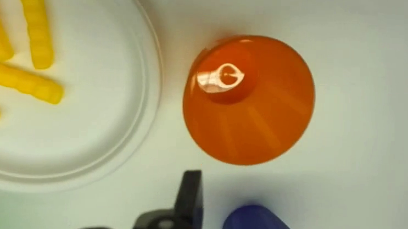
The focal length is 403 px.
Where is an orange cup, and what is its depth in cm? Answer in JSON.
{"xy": [256, 123], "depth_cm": 24.3}
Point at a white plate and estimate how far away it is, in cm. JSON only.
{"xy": [96, 106], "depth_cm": 29.7}
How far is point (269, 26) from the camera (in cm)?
29.8
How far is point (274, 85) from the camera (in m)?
0.24
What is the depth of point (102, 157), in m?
0.31
